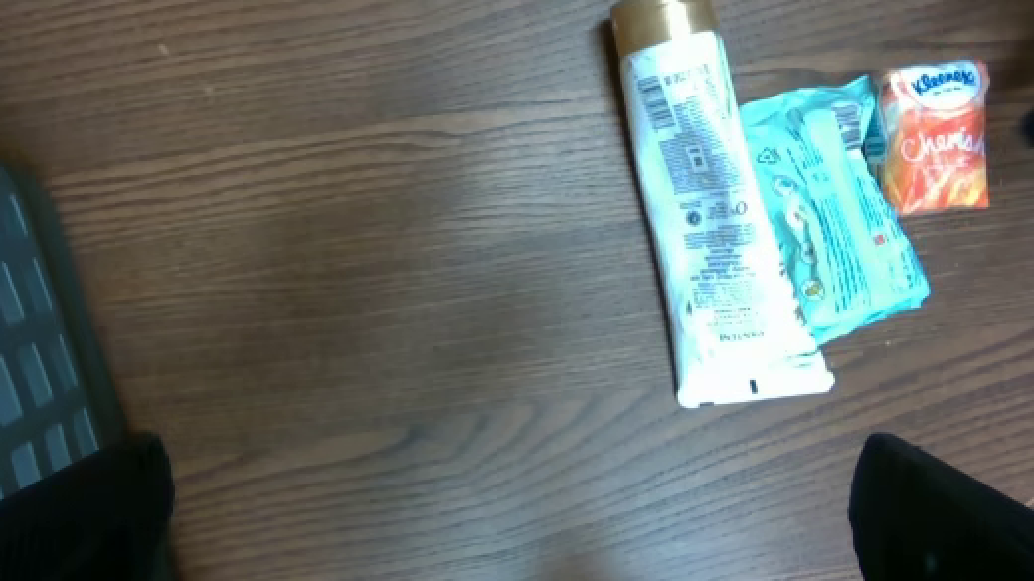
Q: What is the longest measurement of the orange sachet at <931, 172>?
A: At its longest, the orange sachet at <931, 172> measures roughly 7.0 cm.
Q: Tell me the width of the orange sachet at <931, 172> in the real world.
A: The width of the orange sachet at <931, 172> is 4.5 cm.
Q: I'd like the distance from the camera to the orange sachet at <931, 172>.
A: The z-distance from the camera to the orange sachet at <931, 172> is 31.3 cm.
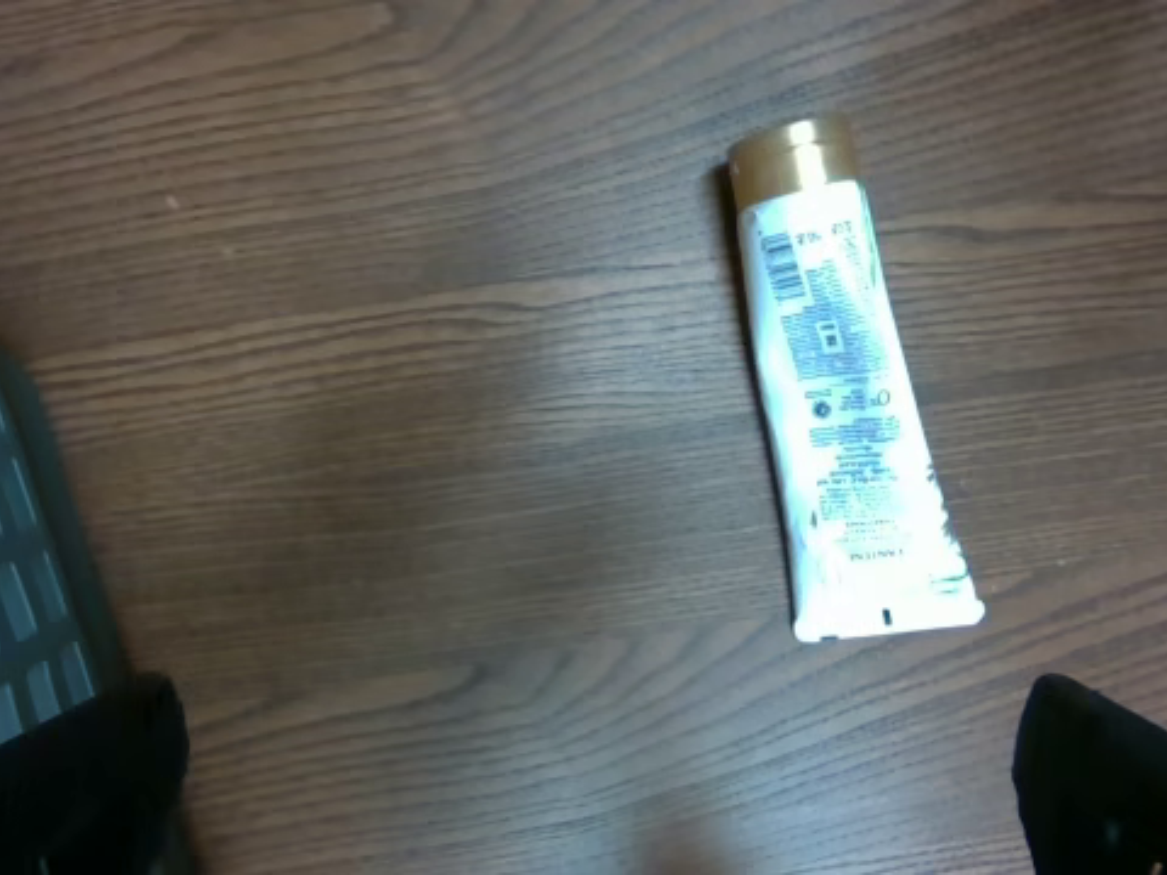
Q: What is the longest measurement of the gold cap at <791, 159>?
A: At its longest, the gold cap at <791, 159> measures roughly 4.6 cm.
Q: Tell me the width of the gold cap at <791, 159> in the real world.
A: The width of the gold cap at <791, 159> is 2.5 cm.
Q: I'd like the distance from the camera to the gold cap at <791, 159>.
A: The z-distance from the camera to the gold cap at <791, 159> is 29.3 cm.
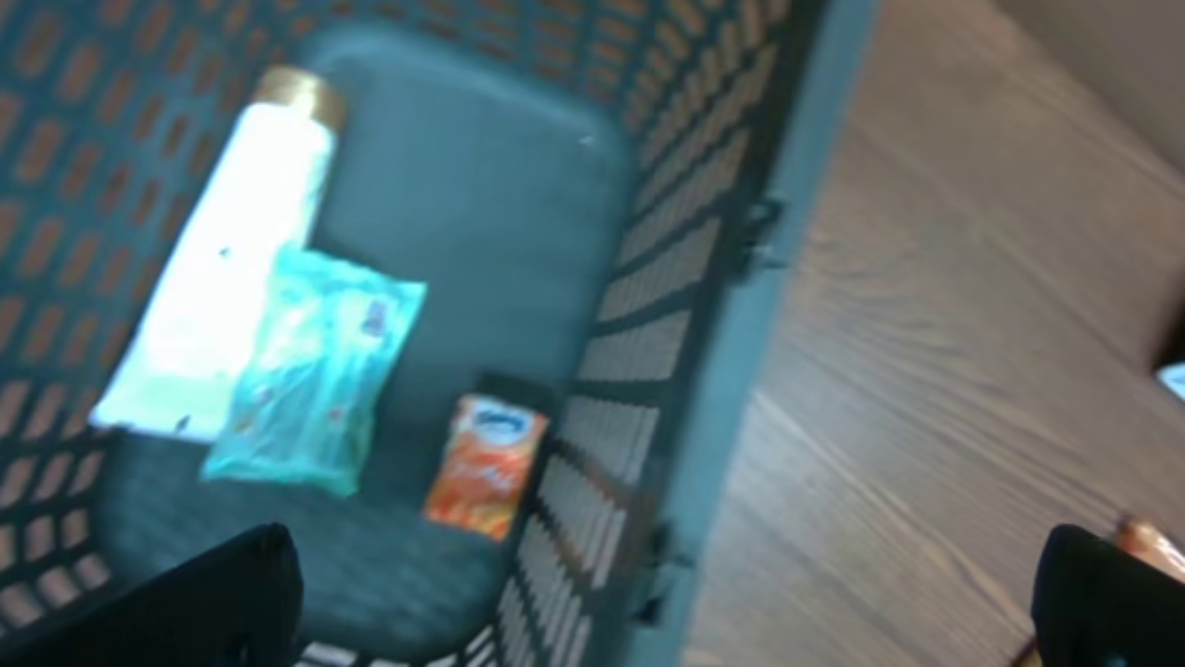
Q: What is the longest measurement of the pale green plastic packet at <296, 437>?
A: At its longest, the pale green plastic packet at <296, 437> measures roughly 12.6 cm.
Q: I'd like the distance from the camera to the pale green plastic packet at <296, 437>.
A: The z-distance from the camera to the pale green plastic packet at <296, 437> is 37.6 cm.
